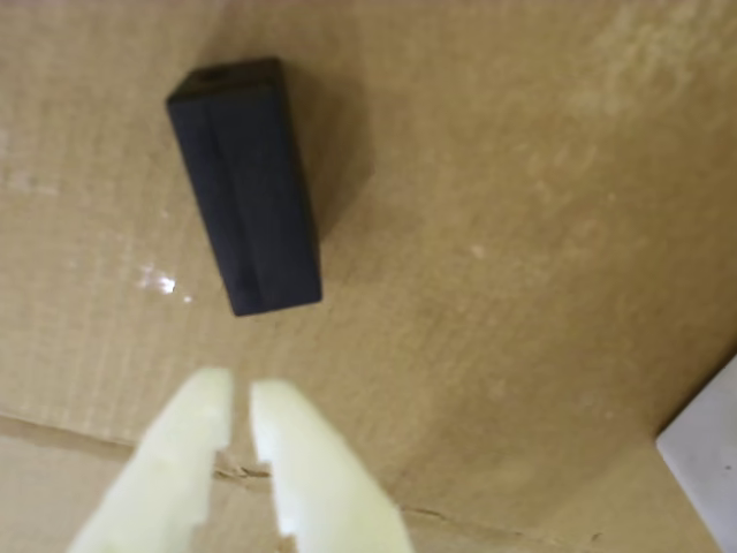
Of the dark block and the brown cardboard near (521, 164), the one with the larger depth is the brown cardboard.
Edge to edge, the dark block spans 0.6 in.
Taking its longest dimension, the dark block measures about 1.4 in.
